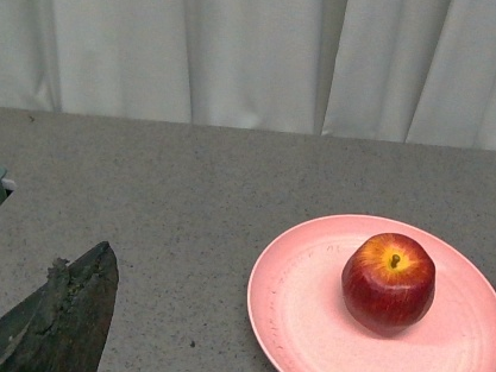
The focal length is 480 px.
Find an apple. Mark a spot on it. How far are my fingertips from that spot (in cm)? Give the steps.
Where the fingertips would meet: pixel (313, 257), depth ≈ 10.2 cm
Apple: pixel (389, 273), depth ≈ 38.8 cm
Forward = object depth − fingertip depth = 38.8 − 10.2 = 28.6 cm
Right of the fingertips ≈ 9.1 cm
Down from the fingertips ≈ 6.5 cm
Straight-line distance = √(forward² + right² + down²) = √(28.6² + 9.1² + 6.5²) = 30.7 cm
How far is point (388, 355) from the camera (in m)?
0.40
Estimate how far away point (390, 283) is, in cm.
38.2
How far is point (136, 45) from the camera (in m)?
0.69
